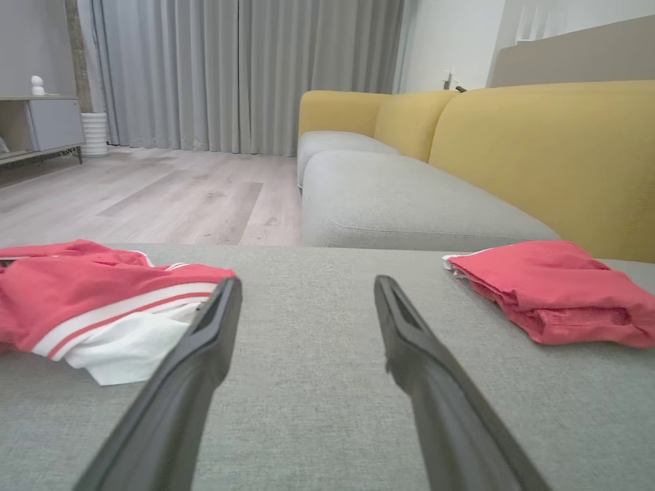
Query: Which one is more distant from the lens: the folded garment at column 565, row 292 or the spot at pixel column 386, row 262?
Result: The spot at pixel column 386, row 262
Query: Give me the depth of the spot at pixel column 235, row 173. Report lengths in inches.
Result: 103.7 in
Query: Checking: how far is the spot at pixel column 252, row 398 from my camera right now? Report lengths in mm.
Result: 213 mm
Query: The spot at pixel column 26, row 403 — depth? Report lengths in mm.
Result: 192 mm
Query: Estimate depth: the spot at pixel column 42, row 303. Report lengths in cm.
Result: 20.6 cm
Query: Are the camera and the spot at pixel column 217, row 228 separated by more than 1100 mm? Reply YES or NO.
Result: YES
